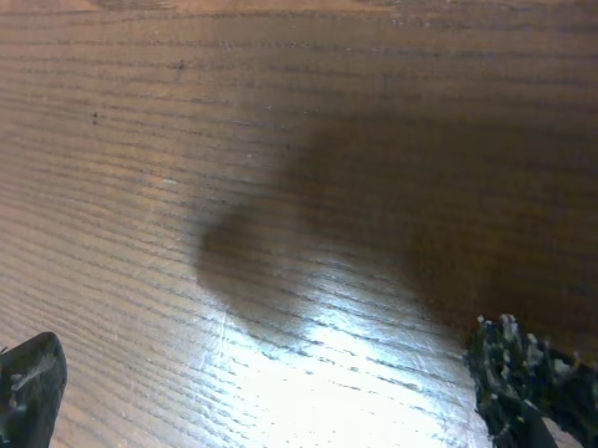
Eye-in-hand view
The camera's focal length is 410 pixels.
(1) please estimate depth for the point at (106, 375)
Solution: 14.3 cm
(2) please estimate depth for the point at (131, 403)
Solution: 14.1 cm
(3) please estimate depth for the point at (573, 62)
Solution: 9.2 cm
(4) please estimate depth for the point at (102, 278)
Solution: 13.9 cm
(5) please estimate depth for the point at (505, 87)
Solution: 9.6 cm
